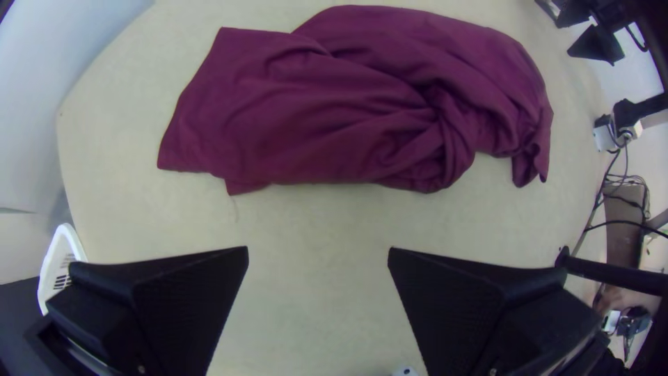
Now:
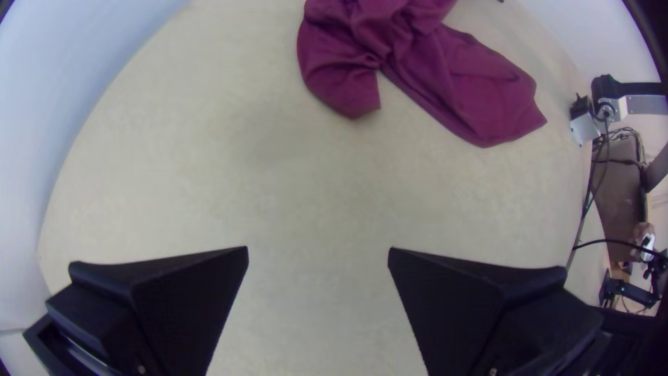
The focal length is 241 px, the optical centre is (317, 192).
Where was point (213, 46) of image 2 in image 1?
out of view
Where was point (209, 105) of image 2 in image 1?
out of view
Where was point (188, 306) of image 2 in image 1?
on the gripper
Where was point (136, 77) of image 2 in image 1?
out of view
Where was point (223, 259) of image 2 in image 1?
on the gripper
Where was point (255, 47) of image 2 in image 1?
out of view
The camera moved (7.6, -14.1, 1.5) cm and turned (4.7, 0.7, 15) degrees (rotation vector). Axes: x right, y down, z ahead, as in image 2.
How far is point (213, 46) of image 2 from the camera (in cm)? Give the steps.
In image 1: out of view, so can't triangulate
Estimated depth ≈ 25.5 cm
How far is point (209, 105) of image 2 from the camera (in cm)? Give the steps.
In image 1: out of view, so can't triangulate
Estimated depth ≈ 24.3 cm
